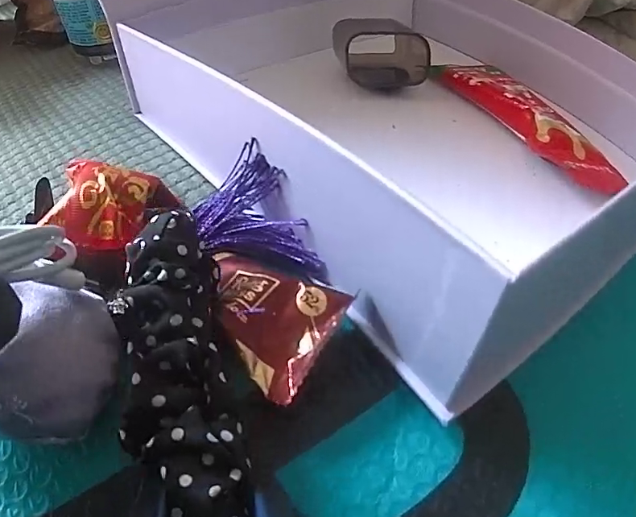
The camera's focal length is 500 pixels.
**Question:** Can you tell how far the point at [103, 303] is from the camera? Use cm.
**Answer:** 12.9 cm.

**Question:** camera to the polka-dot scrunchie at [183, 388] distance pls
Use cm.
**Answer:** 11.5 cm.

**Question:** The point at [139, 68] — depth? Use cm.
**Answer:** 21.4 cm.

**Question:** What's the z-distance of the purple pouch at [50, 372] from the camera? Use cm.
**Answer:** 11.0 cm.

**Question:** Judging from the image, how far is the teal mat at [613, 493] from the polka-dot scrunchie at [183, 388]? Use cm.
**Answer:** 14.0 cm.

